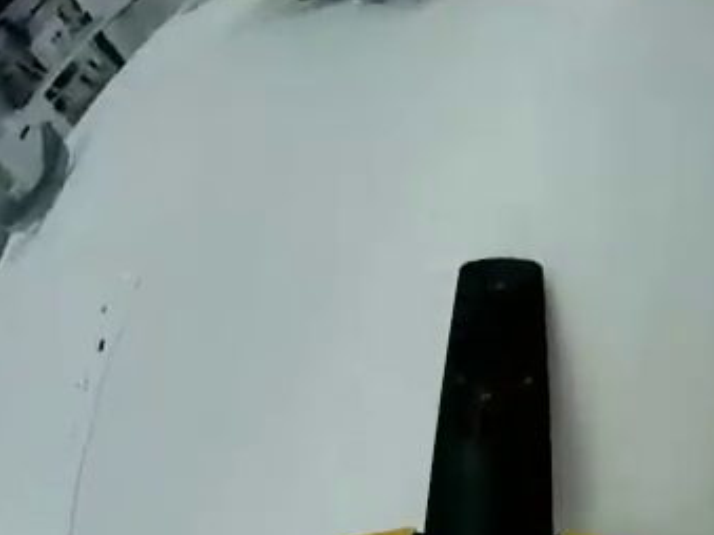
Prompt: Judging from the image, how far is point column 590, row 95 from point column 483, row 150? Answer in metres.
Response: My estimate is 0.081 m.

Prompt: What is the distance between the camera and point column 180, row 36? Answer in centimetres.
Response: Its depth is about 68.0 cm.

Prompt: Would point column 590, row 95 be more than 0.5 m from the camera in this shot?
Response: No.

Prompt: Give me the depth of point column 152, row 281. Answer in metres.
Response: Point column 152, row 281 sits about 0.322 m away.

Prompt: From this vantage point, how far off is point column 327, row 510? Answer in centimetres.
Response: It's 18.2 cm away.

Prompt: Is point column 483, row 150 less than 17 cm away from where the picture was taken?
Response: No.

